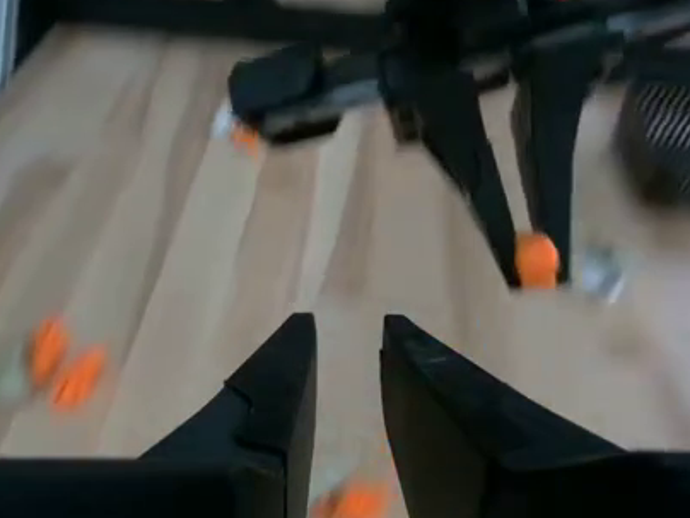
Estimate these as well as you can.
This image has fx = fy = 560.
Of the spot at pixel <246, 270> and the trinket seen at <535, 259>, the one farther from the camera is the spot at pixel <246, 270>.
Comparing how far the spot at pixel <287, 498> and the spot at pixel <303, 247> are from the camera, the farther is the spot at pixel <303, 247>.
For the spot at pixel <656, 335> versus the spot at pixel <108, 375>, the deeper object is the spot at pixel <656, 335>.
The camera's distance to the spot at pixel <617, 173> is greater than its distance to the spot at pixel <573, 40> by 26 cm.
